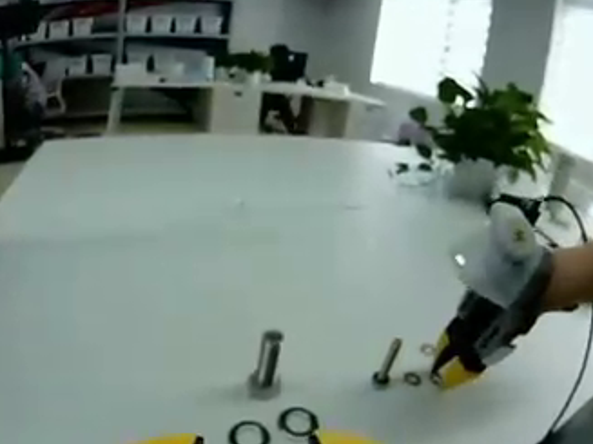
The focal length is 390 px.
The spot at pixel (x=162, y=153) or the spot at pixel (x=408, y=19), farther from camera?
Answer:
spot at pixel (x=408, y=19)
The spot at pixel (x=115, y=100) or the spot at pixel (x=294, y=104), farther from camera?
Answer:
spot at pixel (x=294, y=104)
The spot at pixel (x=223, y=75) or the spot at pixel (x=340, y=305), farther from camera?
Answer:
spot at pixel (x=223, y=75)
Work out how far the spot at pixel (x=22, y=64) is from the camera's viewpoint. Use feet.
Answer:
9.9
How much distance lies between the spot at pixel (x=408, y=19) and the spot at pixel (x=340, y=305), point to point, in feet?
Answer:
13.9
